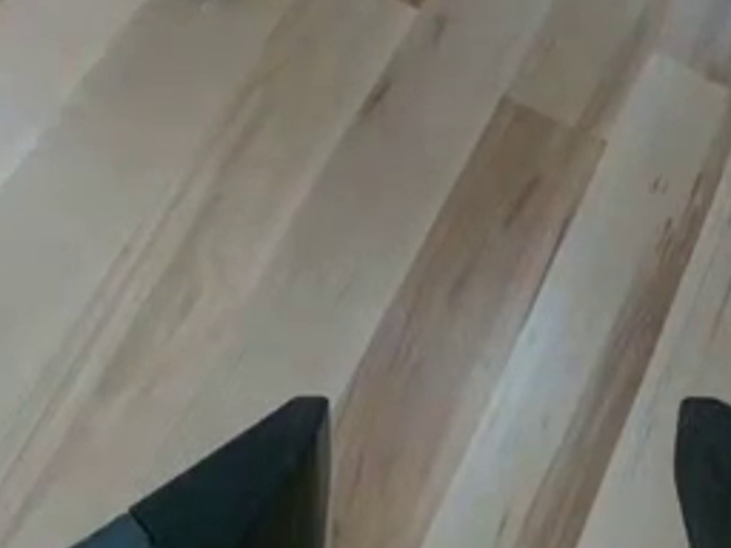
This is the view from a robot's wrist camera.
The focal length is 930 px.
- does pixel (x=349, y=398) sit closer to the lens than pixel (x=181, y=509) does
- No.
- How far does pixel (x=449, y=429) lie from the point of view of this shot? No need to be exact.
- Approximately 299 mm.
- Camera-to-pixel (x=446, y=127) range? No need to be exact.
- Approximately 342 mm.
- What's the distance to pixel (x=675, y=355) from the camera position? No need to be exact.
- Approximately 313 mm.
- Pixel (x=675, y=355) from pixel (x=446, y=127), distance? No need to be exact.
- Approximately 116 mm.
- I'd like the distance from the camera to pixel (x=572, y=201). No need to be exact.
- Approximately 333 mm.
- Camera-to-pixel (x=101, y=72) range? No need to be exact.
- Approximately 341 mm.
